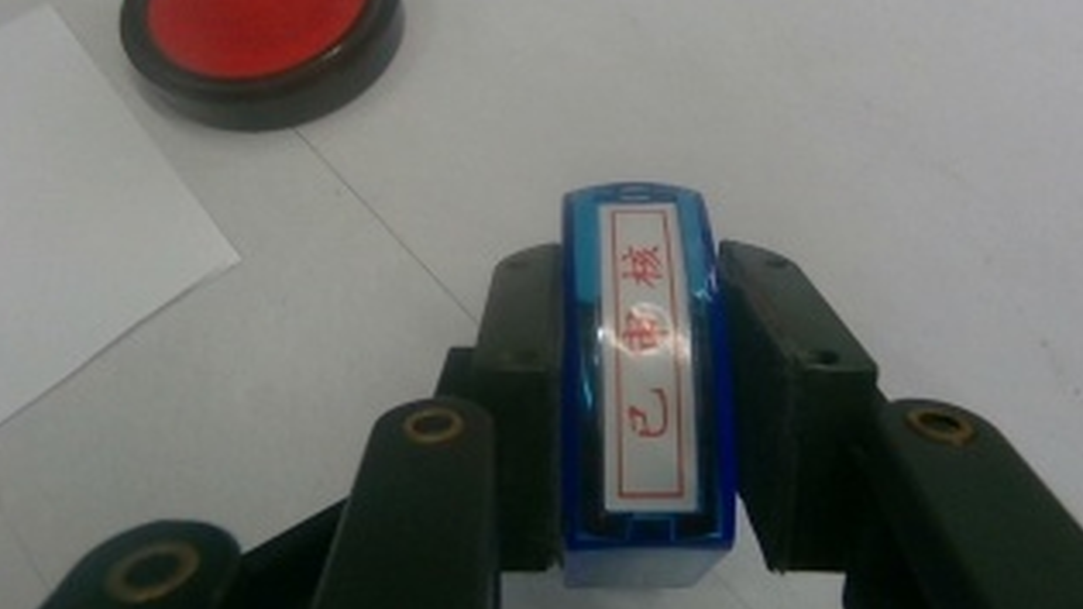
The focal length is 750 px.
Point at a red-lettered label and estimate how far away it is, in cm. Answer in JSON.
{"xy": [651, 459], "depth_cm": 8.0}
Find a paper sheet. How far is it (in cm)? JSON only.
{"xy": [29, 239], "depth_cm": 16.9}
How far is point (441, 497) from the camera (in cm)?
6.0
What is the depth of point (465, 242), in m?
0.17
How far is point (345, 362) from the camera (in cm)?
15.6
